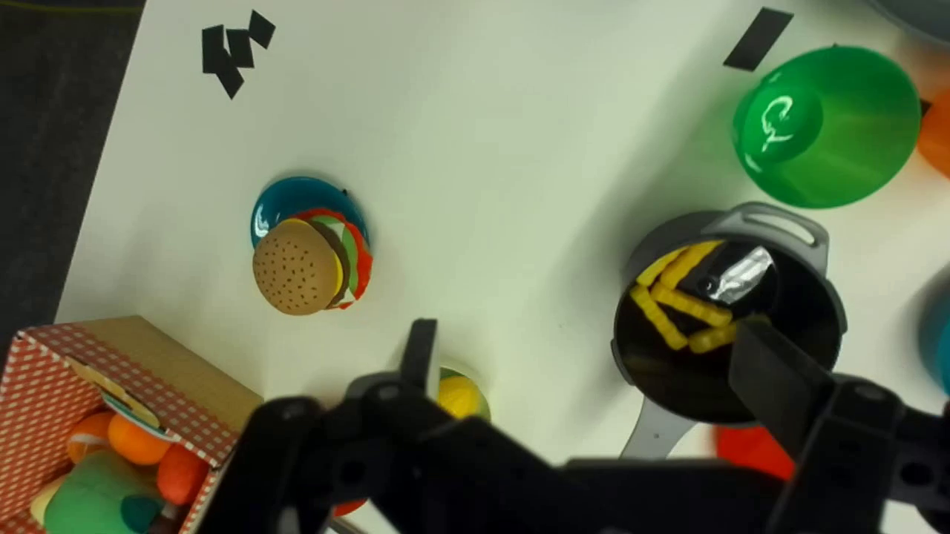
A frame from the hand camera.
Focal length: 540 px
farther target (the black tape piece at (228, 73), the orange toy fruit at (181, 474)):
The orange toy fruit
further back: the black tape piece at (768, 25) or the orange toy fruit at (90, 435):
The orange toy fruit
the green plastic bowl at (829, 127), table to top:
74 mm
